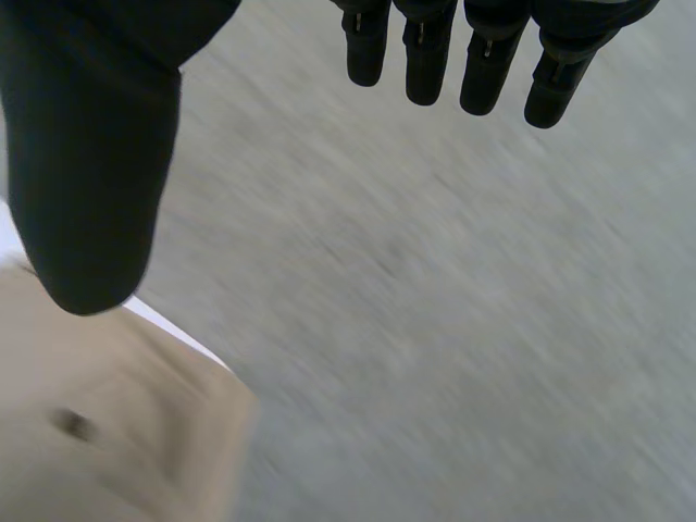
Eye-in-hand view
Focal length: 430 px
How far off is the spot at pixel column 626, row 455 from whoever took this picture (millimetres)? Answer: 731 millimetres
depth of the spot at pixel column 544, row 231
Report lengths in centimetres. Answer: 62.6 centimetres
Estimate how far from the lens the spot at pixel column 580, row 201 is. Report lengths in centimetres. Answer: 62.6 centimetres
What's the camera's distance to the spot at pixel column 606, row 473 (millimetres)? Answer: 732 millimetres
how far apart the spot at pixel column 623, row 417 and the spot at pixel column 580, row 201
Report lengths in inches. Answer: 15.0 inches
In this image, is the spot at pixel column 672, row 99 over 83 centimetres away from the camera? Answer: no
